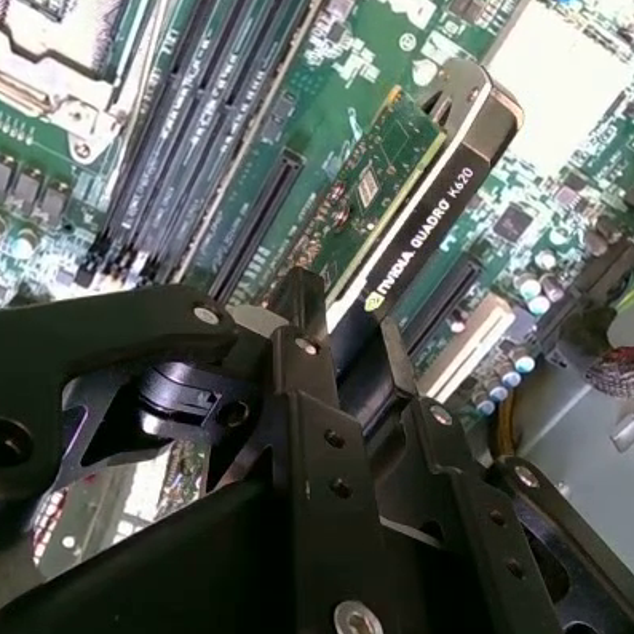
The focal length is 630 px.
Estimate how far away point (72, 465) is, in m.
0.092
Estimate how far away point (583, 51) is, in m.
0.206
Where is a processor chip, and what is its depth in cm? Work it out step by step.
Pixel: (564, 79)
Edges: (490, 50), (594, 128)
Size in pixels = sqrt((594 - 490)^2 + (128 - 50)^2) = 130 px
Actual size: about 4.5 cm
Distance from the camera = focal length * actual size / size in pixels = 630 * 4.5 / 130 = 21.8 cm
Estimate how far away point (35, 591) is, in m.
0.060
